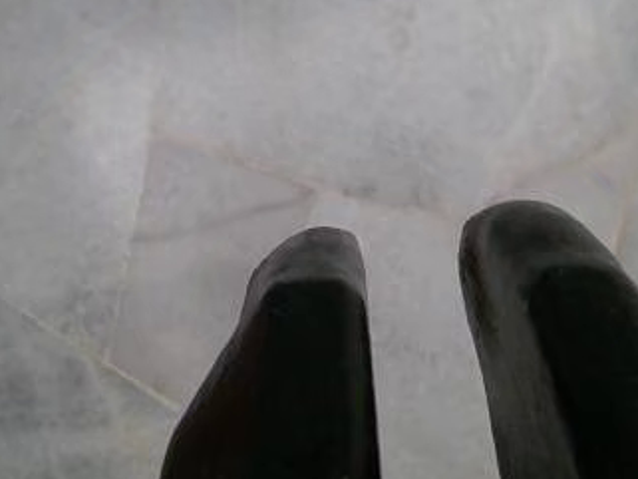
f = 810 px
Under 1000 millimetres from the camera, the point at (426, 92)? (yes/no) yes
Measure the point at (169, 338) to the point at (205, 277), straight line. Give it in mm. 58
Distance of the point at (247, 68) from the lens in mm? 666
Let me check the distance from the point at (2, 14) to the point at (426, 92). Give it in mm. 362
